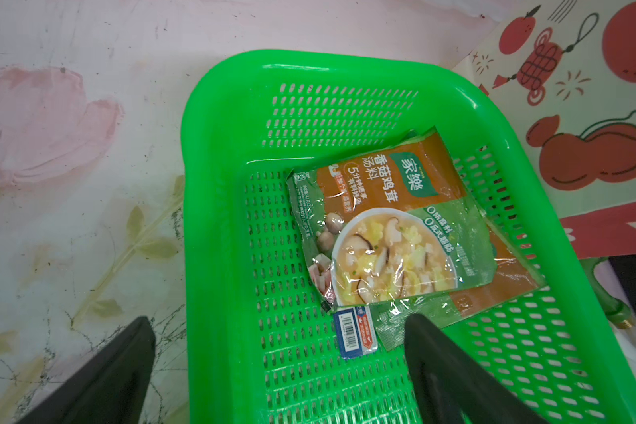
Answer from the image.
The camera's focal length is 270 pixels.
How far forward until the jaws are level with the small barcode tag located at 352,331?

Projected onto the approach axis, the distance from the fingertips to the small barcode tag located at 352,331 comes to 8.4 centimetres.

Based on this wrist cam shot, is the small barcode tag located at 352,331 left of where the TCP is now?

nope

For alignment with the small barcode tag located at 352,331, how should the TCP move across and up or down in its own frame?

To center the small barcode tag located at 352,331 on the tool axis, the gripper moves 6.2 centimetres right and 12.1 centimetres down.

